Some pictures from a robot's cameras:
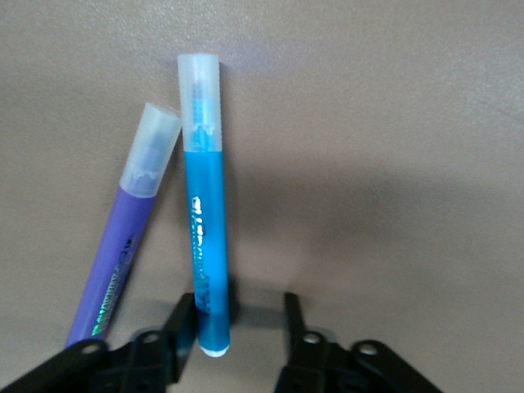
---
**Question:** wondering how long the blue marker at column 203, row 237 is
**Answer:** That's around 12.7 centimeters.

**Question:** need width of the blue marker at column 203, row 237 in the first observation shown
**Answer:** Close to 1.4 centimeters.

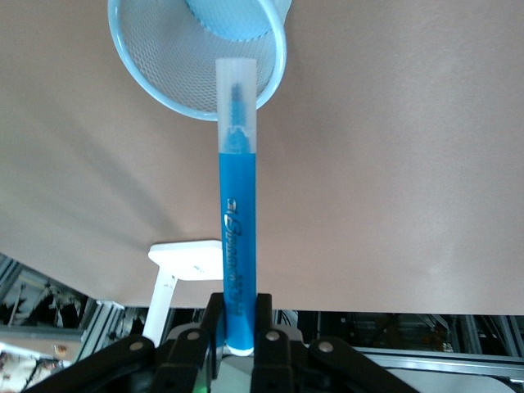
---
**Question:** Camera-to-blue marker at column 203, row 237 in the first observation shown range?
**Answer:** The blue marker at column 203, row 237 in the first observation shown sits about 12.7 centimeters away.

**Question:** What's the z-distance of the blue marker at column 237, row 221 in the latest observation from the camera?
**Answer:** The depth is 12.6 centimeters.

